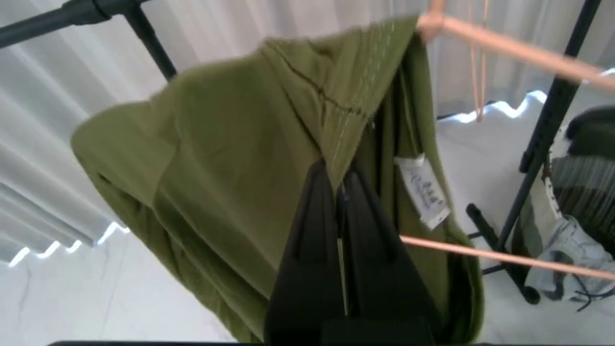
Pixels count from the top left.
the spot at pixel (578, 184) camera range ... 107.3 cm.
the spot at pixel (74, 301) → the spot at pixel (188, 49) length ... 131.3 cm.
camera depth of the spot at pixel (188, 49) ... 116.0 cm.
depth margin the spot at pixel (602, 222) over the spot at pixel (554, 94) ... 44.2 cm.
